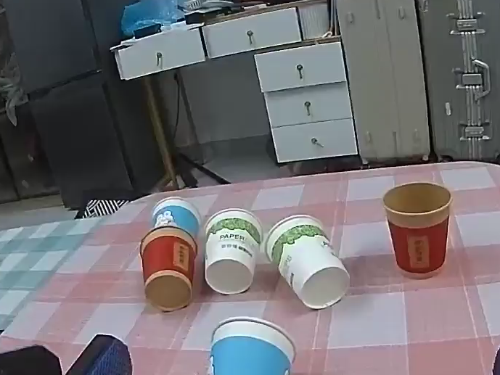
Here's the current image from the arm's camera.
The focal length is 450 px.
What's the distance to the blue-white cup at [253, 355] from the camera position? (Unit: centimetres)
The camera sees the blue-white cup at [253, 355] at a depth of 32.2 cm.

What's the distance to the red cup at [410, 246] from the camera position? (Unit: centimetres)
The camera sees the red cup at [410, 246] at a depth of 45.1 cm.

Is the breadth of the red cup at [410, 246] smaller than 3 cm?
No.

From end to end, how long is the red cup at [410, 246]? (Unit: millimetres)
The longest visible dimension of the red cup at [410, 246] is 102 mm.

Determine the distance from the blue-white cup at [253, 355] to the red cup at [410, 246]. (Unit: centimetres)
The estimated distance from the red cup at [410, 246] to the blue-white cup at [253, 355] is 20.8 cm.

